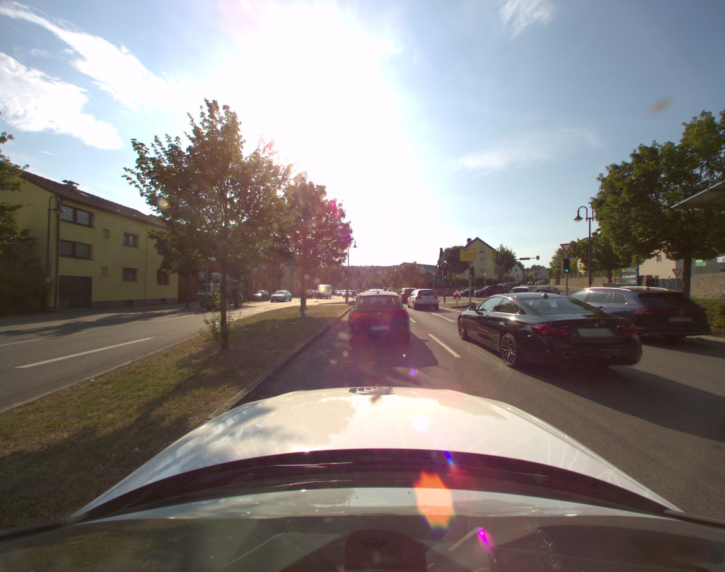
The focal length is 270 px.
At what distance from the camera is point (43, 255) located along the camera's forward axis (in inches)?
647

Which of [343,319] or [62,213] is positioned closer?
[343,319]

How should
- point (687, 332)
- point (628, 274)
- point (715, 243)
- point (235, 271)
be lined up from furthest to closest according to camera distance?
1. point (628, 274)
2. point (235, 271)
3. point (715, 243)
4. point (687, 332)

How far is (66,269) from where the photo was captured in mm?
17130

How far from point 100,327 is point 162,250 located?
1118 centimetres

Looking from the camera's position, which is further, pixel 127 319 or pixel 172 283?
pixel 172 283

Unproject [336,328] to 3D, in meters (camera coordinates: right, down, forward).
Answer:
(-1.20, 1.68, 10.39)

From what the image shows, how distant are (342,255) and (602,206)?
1291cm

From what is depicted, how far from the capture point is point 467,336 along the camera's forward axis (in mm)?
7680

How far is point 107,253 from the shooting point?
19.8 m

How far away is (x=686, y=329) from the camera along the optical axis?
646 cm

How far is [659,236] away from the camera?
12.6 meters

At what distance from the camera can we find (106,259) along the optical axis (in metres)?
19.8

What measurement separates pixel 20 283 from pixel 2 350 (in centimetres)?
1239

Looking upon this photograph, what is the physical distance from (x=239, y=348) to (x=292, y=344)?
119cm

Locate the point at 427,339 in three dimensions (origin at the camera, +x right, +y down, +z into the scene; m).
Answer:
(1.72, 1.58, 7.85)

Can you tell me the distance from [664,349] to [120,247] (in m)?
29.9

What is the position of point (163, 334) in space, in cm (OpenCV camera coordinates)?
(-714, 172, 949)

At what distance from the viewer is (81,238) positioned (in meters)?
18.0

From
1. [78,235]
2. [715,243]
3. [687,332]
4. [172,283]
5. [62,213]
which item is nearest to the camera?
[687,332]

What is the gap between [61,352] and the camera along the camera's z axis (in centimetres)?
677

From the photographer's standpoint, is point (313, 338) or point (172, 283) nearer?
point (313, 338)

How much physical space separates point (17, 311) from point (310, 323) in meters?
18.8
